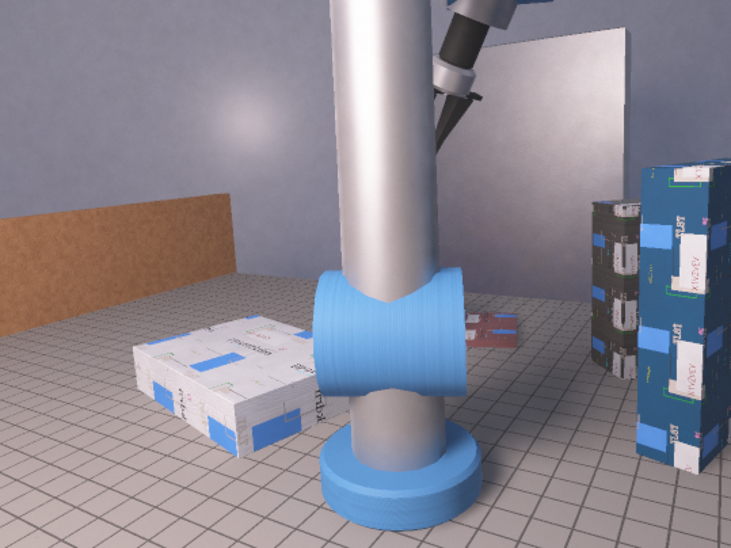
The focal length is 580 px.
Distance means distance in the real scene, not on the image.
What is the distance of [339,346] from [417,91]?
8.16 inches

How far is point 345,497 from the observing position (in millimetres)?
473

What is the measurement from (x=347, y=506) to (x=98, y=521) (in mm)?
213

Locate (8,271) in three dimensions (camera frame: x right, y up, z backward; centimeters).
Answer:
(-64.5, 0.5, -106.4)

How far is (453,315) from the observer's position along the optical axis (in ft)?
1.45

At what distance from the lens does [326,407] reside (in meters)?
0.66

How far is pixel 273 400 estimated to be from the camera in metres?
0.61

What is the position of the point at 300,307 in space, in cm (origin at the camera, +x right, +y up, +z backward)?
(-12.8, -6.5, -115.0)

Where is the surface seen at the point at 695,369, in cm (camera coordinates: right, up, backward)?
(28.3, -8.2, -49.4)

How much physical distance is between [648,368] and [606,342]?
8.80 inches

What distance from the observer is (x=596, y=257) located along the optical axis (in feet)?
2.45

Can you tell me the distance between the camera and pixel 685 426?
1.673 feet

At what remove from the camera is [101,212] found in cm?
120.5

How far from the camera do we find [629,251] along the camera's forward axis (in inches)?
26.93

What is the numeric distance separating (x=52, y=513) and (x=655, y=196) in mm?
590

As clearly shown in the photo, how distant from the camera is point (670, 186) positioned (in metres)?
0.48
